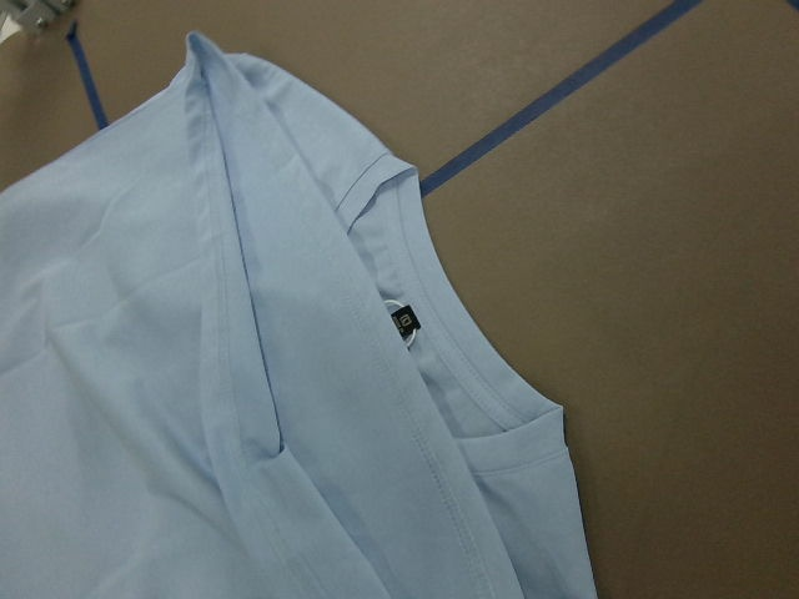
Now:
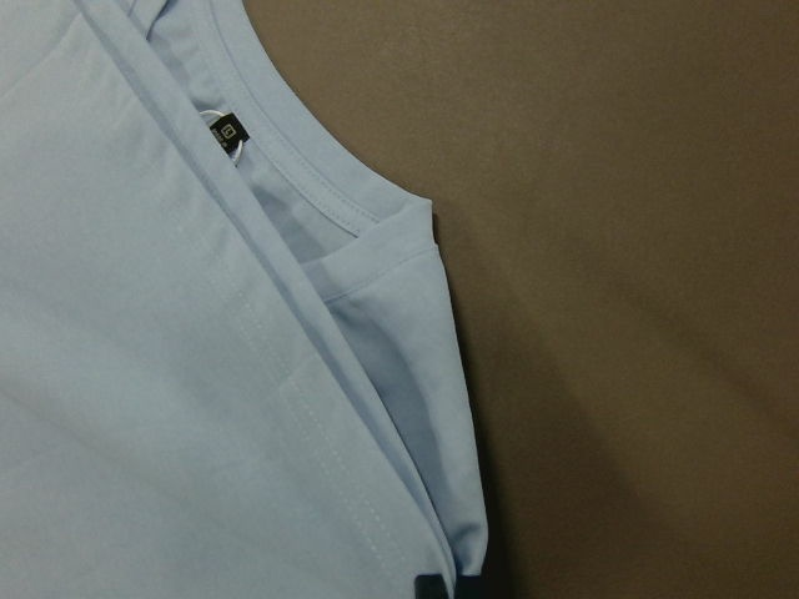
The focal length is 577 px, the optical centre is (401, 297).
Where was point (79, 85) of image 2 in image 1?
[290, 262]
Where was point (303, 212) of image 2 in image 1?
[461, 400]
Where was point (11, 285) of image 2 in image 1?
[225, 414]
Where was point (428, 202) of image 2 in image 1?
[560, 409]
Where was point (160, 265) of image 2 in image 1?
[343, 421]
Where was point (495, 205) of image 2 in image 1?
[619, 425]
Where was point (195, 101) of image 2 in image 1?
[380, 290]
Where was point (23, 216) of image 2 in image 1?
[238, 359]
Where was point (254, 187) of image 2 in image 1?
[422, 372]
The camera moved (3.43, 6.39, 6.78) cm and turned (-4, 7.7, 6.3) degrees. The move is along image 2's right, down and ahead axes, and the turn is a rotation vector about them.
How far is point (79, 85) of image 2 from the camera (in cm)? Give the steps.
Match in image 1: (290, 262)
Lens distortion: small
Without the rotation = (290, 262) rotated by (4, -7.7, -6.3) degrees = (200, 237)
Parallax in y = 237 − 85 = 152 px
Pixels from centre = 237 − 297 = -60 px
Depth = (focal length × move down − pixels from centre × move ahead) / parallax = (577 × 6.39 − (-60) × 6.78) / 152 = (3687.03 − (-406.8)) / 152 = 4093.83 / 152 = 26.9 cm
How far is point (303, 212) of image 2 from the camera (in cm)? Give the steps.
Match in image 1: (461, 400)
Lens distortion: small
Without the rotation = (461, 400) rotated by (4, -7.7, -6.3) degrees = (392, 356)
Parallax in y = 356 − 212 = 144 px
Pixels from centre = 356 − 297 = 59 px
Depth = (focal length × move down − pixels from centre × move ahead) / parallax = (577 × 6.39 − 59 × 6.78) / 144 = (3687.03 − 400.02) / 144 = 3287.01 / 144 = 22.8 cm
